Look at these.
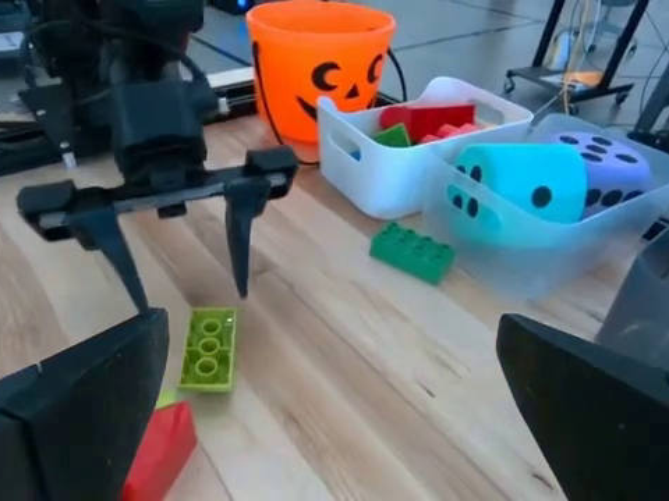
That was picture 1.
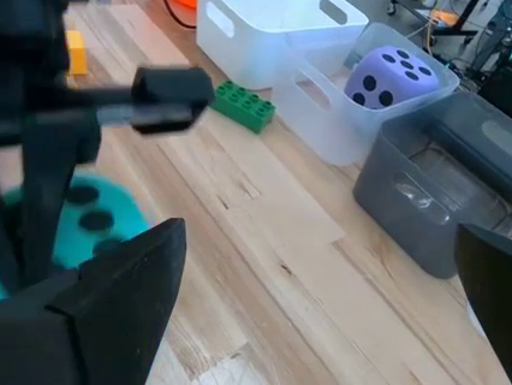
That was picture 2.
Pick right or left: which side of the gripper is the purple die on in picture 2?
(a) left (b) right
b
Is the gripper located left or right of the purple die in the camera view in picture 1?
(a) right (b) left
b
